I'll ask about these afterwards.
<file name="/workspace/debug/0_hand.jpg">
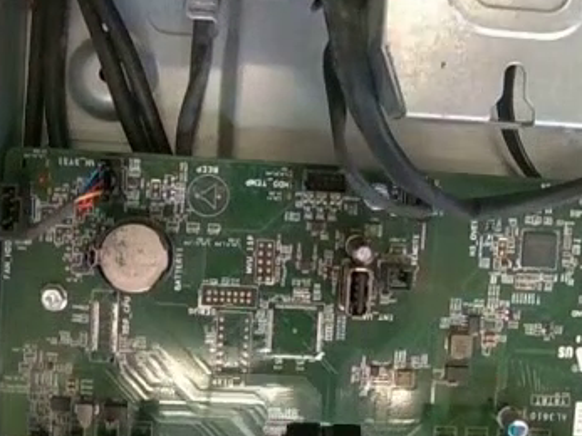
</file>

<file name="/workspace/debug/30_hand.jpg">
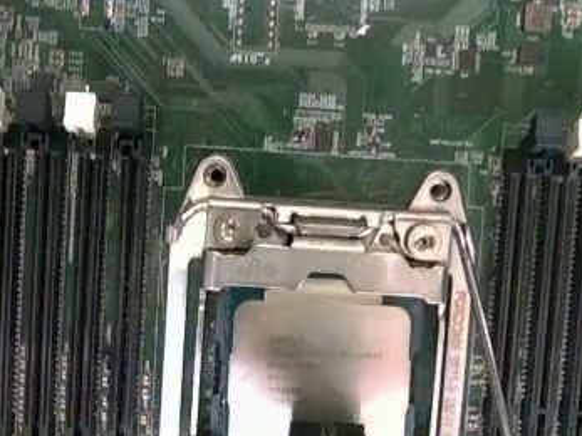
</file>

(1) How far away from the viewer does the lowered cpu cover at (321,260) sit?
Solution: 16.0 cm.
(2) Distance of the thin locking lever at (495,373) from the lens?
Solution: 17.0 cm.
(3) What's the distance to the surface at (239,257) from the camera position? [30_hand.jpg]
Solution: 15.9 cm.
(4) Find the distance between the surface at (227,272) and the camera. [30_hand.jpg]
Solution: 15.9 cm.
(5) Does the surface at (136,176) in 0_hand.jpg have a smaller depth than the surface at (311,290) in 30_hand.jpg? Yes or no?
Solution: No.
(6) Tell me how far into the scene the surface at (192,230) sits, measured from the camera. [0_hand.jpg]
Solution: 19.9 cm.
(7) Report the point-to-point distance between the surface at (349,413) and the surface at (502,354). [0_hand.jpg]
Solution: 5.1 cm.
